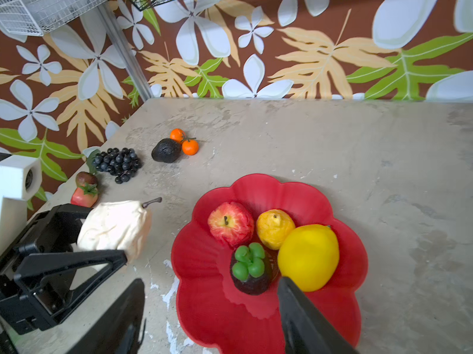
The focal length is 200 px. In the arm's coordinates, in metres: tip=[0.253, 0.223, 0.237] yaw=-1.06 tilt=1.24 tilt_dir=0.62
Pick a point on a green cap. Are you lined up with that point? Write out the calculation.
Green cap: pixel (250, 269)
Going straight down, the gripper lands at: (258, 342)
Error right in the picture ~ 0.006 m, ignoring height (the point only appears left of the landing spot because of the viewpoint)
Error up in the picture ~ 0.066 m
Picture right, in the arm's axes = (cos(yaw), sin(yaw)) = (cos(-1.06), sin(-1.06)) = (0.489, -0.872)
Picture up, in the arm's axes = (-sin(yaw), cos(yaw)) = (0.872, 0.489)
Move = error right * picture right + error up * picture up = 0.006 * (0.489, -0.872) + 0.066 * (0.872, 0.489) = (0.060, 0.027) m
Goal = tip + move = (0.253, 0.223) + (0.060, 0.027) = (0.313, 0.250) m
Length of the move = sqrt(0.060**2 + 0.027**2) = 0.066 m
Lined up (within 0.02 m)? 0.066 >= 0.02, so no
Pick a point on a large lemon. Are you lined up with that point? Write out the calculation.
Large lemon: pixel (308, 256)
Going straight down, the gripper lands at: (258, 342)
Error right in the picture ~ 0.077 m
Error up in the picture ~ 0.070 m
Picture right, in the arm's axes = (cos(yaw), sin(yaw)) = (cos(-1.06), sin(-1.06)) = (0.489, -0.872)
Picture up, in the arm's axes = (-sin(yaw), cos(yaw)) = (0.872, 0.489)
Move = error right * picture right + error up * picture up = 0.077 * (0.489, -0.872) + 0.070 * (0.872, 0.489) = (0.099, -0.033) m
Goal = tip + move = (0.253, 0.223) + (0.099, -0.033) = (0.352, 0.190) m
Length of the move = sqrt(0.099**2 + (-0.033)**2) = 0.104 m
Lined up (within 0.02 m)? 0.104 >= 0.02, so no
